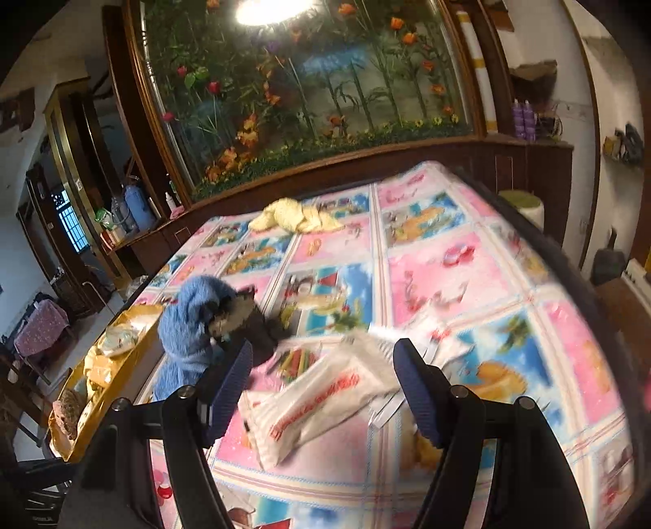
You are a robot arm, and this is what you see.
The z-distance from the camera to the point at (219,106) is 1.079 metres.
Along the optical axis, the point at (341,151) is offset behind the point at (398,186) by 0.667 metres.
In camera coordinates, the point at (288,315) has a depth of 0.293 metres.
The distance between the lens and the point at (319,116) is 1.121 metres.
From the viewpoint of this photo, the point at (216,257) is 0.511 metres away.
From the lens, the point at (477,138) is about 0.963 metres away.
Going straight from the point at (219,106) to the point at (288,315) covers 1.378 metres.
